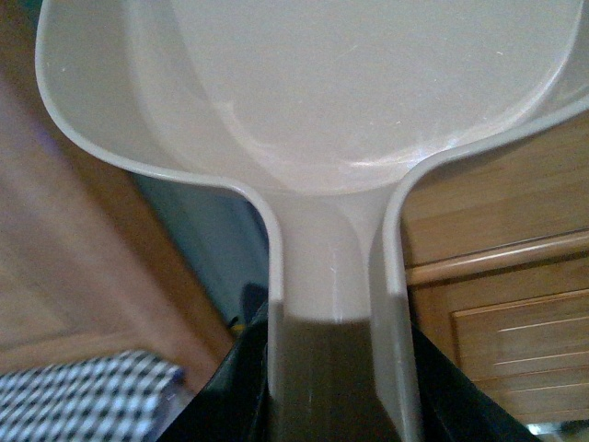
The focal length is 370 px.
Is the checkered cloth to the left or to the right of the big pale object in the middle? Left
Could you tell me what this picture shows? A large, smooth, pale grey object with a wide top and a narrow stem fills the view, with brown wooden panels and a blue-and-white checkered cloth behind it.
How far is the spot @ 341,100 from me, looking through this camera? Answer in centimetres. 16.9cm
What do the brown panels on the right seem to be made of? Varnished wood
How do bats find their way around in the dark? Most bats use echolocation, making high-pitched calls and listening for the echoes.
